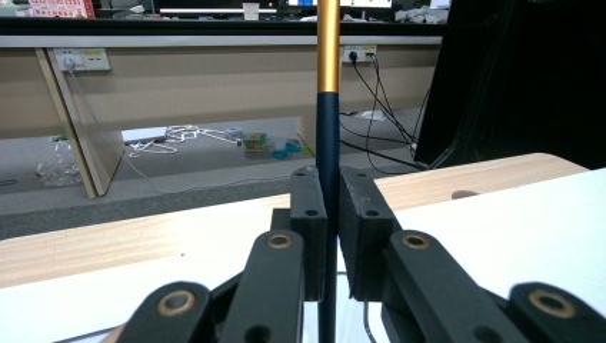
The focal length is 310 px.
depth at the spot at pixel x=436, y=42 - 1.51 m
the spot at pixel x=436, y=42 → the slim pen near x=326, y=73 length - 1.66 m
estimated 3D distance, the spot at pixel x=210, y=242 to the spot at pixel x=172, y=140 - 2.03 m
camera proximity the spot at pixel x=16, y=175 vs the slim pen near x=326, y=73 - The slim pen near x=326, y=73
lens-to-spot at pixel x=77, y=209 distance - 1.46 m
